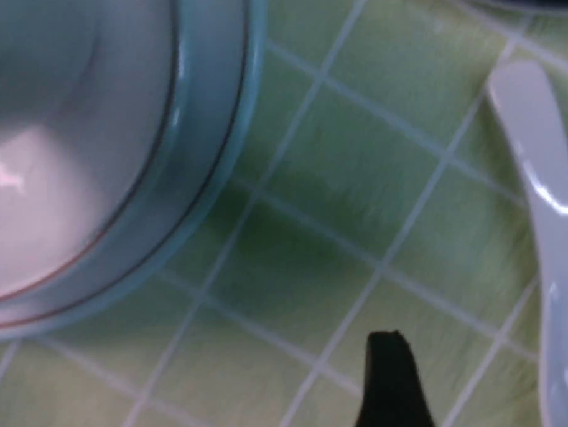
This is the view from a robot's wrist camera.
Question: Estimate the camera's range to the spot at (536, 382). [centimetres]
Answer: 19.1 centimetres

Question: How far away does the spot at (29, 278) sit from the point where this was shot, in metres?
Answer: 0.183 metres

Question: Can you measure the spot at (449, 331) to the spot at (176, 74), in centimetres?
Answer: 12.3 centimetres

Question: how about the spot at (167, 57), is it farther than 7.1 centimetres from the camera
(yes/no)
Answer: yes

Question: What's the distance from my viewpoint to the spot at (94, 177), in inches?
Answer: 7.3 inches

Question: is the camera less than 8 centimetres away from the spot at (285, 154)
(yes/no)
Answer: no

